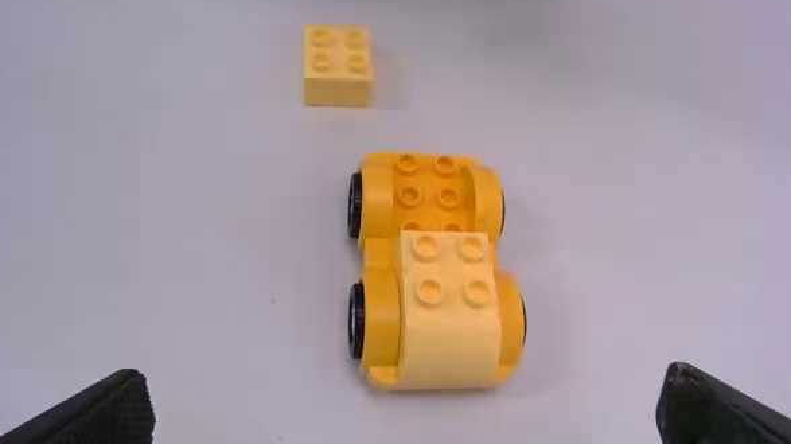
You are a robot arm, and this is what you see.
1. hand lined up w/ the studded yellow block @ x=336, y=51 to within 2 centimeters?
no
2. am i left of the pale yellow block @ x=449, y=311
yes
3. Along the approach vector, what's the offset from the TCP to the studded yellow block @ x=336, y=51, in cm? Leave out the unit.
18.4
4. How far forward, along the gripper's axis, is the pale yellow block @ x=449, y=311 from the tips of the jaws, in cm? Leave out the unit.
6.6
